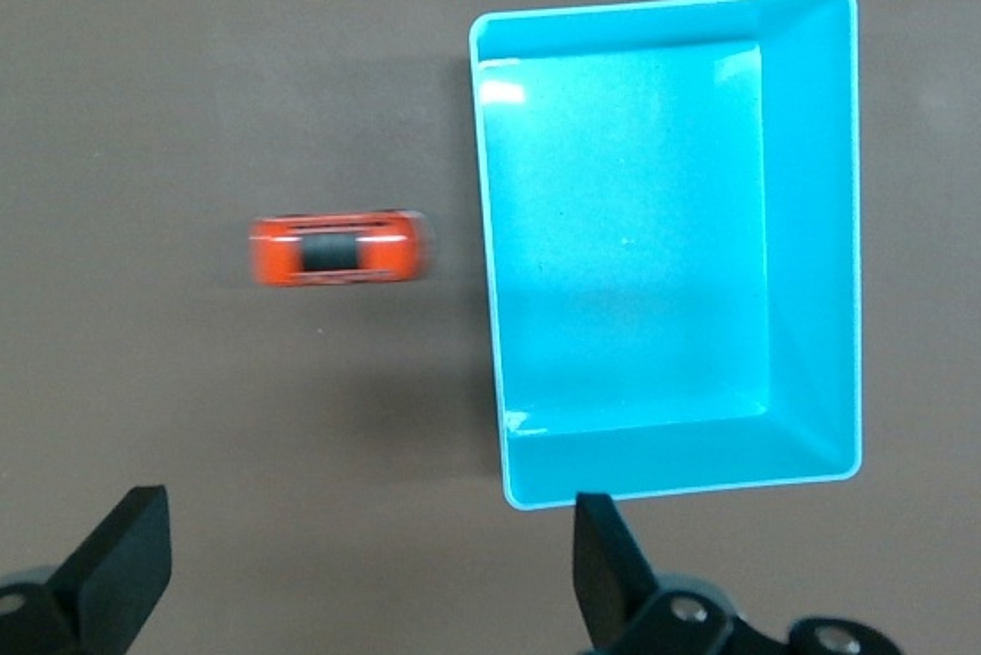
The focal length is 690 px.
Operator: sideways + vertical offset from gripper axis to the blue box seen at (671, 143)
In centimetres, please.
Robot: It needs 20.6 cm right and 10.5 cm up.
Operator: what is distance of the blue box to the camera
In centimetres, please.
Robot: Maybe 53.3 cm.
